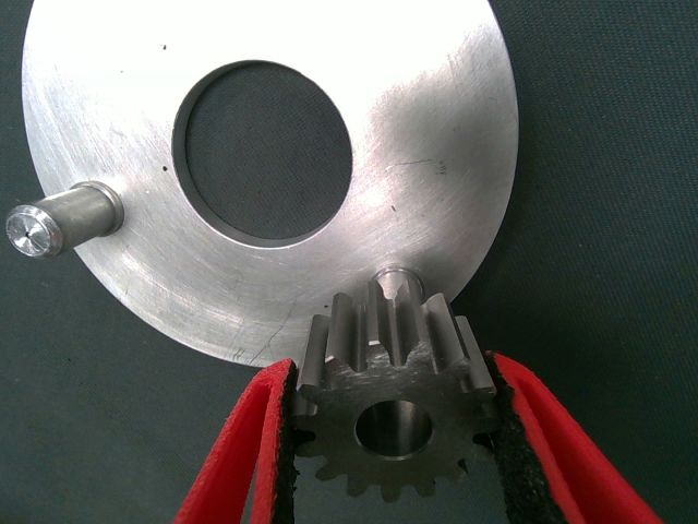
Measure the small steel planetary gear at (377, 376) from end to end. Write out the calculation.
Physical size ≈ 4.6 cm
Opposite edges: (341, 294), (429, 494)
Apparent size = √((429 - 341)² + (494 - 294)²) = 219 px
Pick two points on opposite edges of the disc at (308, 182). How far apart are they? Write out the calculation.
Physical size ≈ 13.0 cm
Opposite edges: (40, 182), (512, 182)
Apparent size = 512 - 40 = 472 px
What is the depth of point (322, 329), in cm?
9.2
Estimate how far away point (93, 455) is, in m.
0.165
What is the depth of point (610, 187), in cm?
11.2
